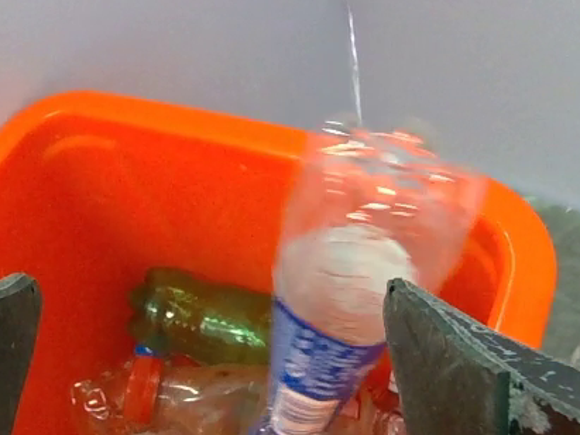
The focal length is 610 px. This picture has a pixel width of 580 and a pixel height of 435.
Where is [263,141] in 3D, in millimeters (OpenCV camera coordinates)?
(-14, -37, 298)

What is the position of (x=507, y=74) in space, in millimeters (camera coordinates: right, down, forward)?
(203, -135, 593)

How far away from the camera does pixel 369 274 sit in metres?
0.23

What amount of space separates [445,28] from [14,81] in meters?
0.41

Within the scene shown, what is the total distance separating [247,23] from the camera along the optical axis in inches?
20.04

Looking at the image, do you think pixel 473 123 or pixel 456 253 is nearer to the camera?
pixel 456 253

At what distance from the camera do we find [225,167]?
0.32 metres

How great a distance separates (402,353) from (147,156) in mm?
242

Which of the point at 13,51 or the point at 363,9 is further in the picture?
the point at 363,9

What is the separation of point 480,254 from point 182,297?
236 mm

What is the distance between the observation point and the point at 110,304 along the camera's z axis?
443 mm

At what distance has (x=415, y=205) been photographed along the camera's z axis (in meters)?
0.24

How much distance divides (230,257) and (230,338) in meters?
0.06

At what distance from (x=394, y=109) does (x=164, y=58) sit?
0.35 m

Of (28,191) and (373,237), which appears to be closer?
(373,237)

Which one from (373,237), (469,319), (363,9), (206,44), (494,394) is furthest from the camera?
(363,9)

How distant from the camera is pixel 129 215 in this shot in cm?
40.3

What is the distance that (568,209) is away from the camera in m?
0.67

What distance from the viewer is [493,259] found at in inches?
9.94

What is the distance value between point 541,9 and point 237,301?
1.142 ft

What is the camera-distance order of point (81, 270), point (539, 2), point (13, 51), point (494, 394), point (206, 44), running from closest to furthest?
point (494, 394), point (13, 51), point (81, 270), point (206, 44), point (539, 2)

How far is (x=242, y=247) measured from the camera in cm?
38.3

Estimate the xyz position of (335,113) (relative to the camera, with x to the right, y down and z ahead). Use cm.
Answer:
(5.0, -11.7, 69.7)
